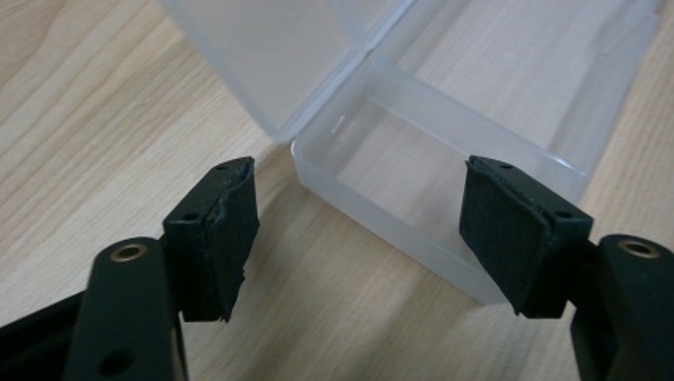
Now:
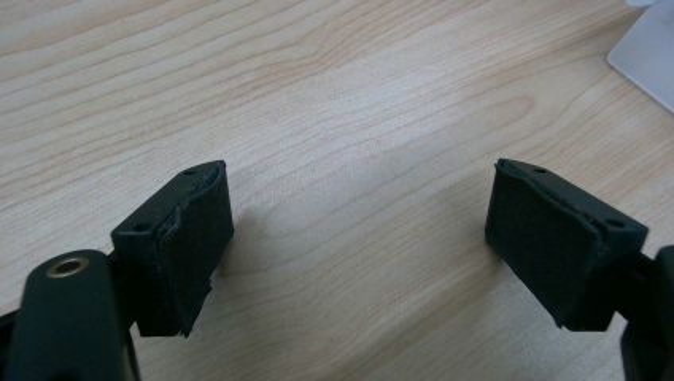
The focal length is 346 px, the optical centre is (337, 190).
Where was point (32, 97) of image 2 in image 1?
out of view
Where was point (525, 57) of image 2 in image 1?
hidden
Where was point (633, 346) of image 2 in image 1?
on the gripper
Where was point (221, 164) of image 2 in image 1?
on the gripper
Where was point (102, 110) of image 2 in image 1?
out of view
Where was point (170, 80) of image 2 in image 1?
out of view
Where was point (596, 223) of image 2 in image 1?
on the gripper
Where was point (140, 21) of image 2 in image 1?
out of view
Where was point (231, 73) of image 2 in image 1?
out of view
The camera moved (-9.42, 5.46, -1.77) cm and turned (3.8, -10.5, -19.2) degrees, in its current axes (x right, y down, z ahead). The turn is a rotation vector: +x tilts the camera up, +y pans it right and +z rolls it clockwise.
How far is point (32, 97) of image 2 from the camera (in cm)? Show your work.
In image 1: out of view, so can't triangulate
Depth by eye ~ 12.2 cm
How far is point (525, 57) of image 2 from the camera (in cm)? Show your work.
In image 1: hidden, so can't triangulate
Depth by eye ~ 13.3 cm
